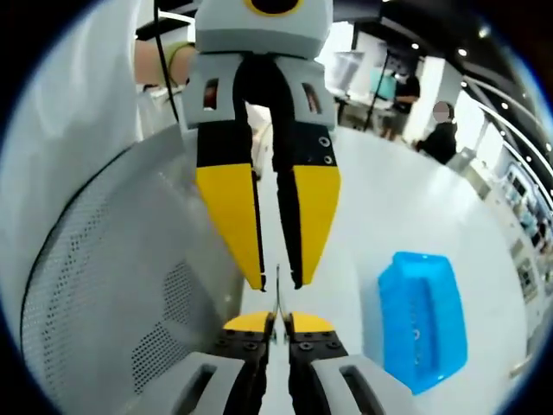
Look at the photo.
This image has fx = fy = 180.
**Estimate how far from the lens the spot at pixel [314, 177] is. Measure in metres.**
0.075

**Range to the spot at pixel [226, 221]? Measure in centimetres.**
6.8

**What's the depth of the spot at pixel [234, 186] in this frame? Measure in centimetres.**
6.7

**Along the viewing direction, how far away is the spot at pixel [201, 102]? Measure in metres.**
0.063

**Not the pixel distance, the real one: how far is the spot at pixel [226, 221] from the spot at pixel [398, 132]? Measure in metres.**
2.703

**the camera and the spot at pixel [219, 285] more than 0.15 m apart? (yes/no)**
yes

